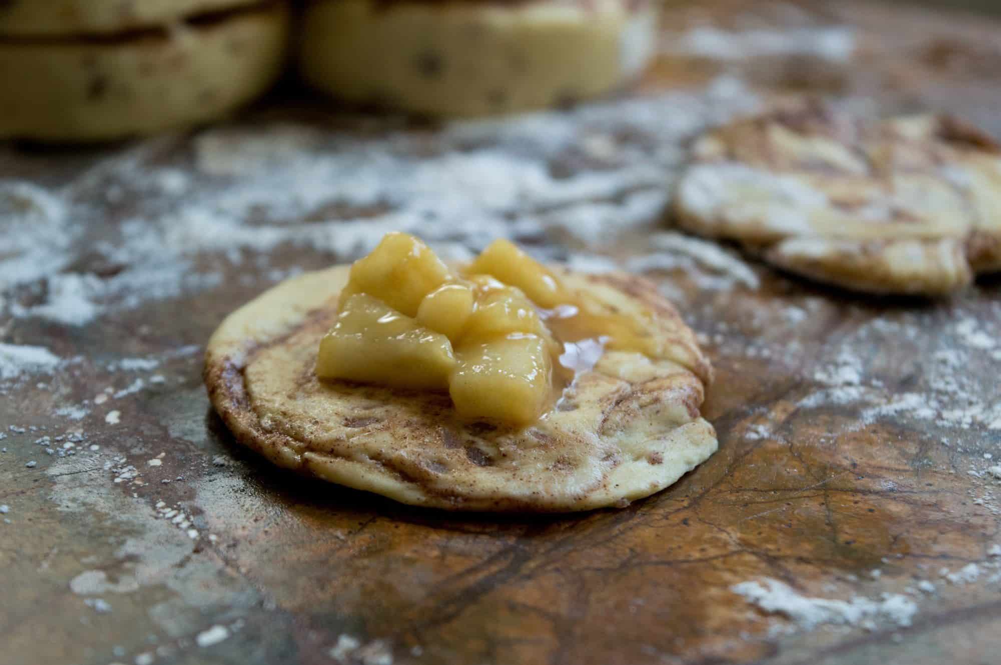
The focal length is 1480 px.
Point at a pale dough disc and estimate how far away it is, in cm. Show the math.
Position in the image: (425, 431)
Opposite edges: (209, 391), (713, 435)
Span in pixels = √((713 - 209)² + (435 - 391)²) = 506 px
Actual span ≈ 9.7 cm
Depth = focal length × actual span / span in pixels = 1480 × 9.7 / 506 = 28.4 cm
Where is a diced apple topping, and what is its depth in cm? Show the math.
Position in the image: (463, 329)
Opposite edges: (337, 317), (646, 344)
Span in pixels = √((646 - 337)² + (344 - 317)²) = 310 px
Actual span ≈ 6.0 cm
Depth = focal length × actual span / span in pixels = 1480 × 6.0 / 310 = 28.6 cm
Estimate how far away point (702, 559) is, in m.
0.259
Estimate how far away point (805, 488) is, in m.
0.279
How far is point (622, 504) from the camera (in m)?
0.271
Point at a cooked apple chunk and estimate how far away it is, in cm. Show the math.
Position in the image: (383, 348)
Opposite edges: (325, 335), (454, 365)
Span in pixels = √((454 - 325)² + (365 - 335)²) = 132 px
Actual span ≈ 2.6 cm
Depth = focal length × actual span / span in pixels = 1480 × 2.6 / 132 = 29.2 cm
